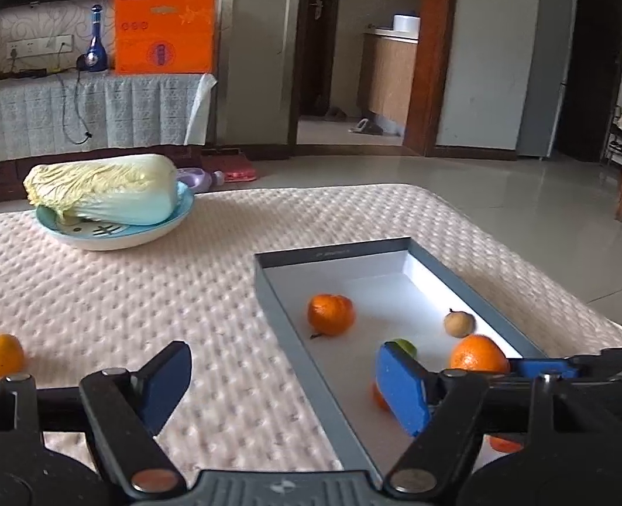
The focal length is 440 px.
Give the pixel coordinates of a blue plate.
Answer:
(110,236)

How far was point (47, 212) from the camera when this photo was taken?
0.466 meters

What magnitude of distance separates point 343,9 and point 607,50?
2.537 metres

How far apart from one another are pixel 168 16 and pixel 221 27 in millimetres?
499

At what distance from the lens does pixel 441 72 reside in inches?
98.60

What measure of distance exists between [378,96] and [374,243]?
10.535 ft

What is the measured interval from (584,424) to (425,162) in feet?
9.239

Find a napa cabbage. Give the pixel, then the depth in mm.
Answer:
[105,189], 458 mm

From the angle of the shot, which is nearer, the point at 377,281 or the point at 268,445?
the point at 268,445

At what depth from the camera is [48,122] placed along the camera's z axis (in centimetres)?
148.2

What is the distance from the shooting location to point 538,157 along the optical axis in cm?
328.0

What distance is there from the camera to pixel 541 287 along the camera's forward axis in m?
0.473

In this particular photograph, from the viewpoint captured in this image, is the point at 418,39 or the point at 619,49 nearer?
the point at 418,39

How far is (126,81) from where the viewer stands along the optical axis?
1.527 metres

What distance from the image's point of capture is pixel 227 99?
2.101 metres

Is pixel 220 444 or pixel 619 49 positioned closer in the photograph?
pixel 220 444

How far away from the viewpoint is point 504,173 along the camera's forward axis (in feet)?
9.075

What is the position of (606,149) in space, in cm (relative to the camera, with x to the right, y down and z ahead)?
(292.2, -100.0, 349.7)

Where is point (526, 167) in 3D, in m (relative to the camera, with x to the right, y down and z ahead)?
(1.654, -0.642, 3.019)

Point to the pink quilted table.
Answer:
(52,303)
